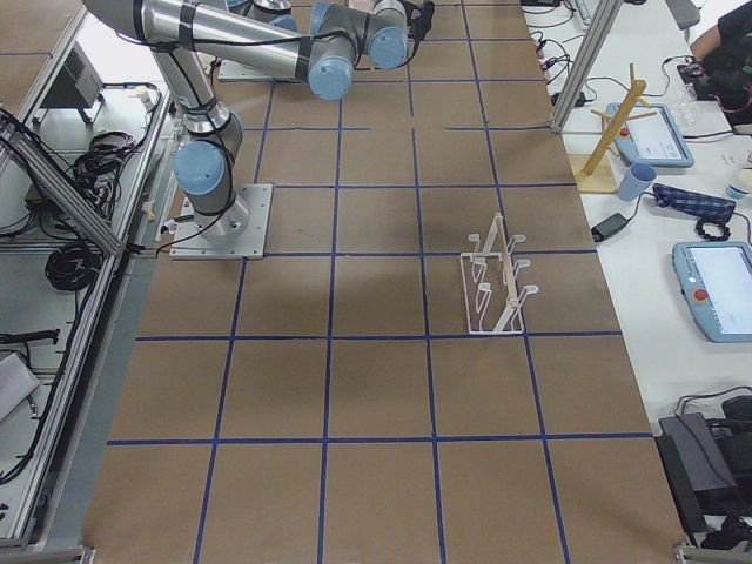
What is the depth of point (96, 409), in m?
1.777
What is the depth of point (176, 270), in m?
1.154
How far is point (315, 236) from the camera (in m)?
1.211
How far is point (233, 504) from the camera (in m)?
0.886
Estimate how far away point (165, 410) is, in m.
0.979
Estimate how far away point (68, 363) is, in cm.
170.6
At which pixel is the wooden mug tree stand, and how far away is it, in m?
(596, 175), 1.396 m
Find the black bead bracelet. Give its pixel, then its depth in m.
(705, 228), 1.306 m
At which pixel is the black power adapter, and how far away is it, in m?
(618, 221), 1.300 m
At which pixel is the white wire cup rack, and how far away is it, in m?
(494, 297), 1.109 m
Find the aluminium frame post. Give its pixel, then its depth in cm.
(599, 28), 111.3 cm
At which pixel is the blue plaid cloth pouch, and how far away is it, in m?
(684, 202), 1.306 m
